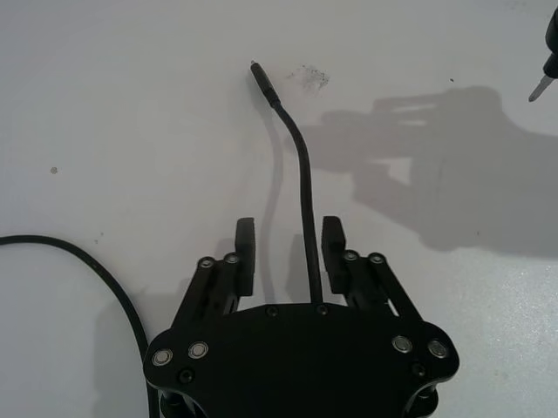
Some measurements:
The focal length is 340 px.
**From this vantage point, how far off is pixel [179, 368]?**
96 mm.

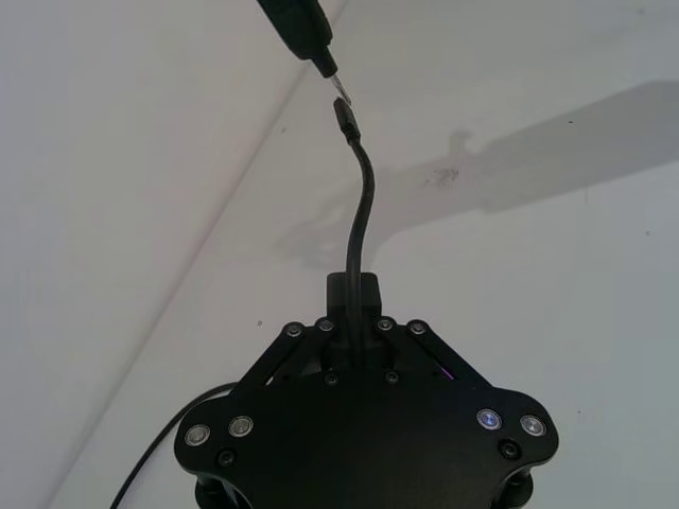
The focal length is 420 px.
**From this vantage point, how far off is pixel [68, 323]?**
402 mm.

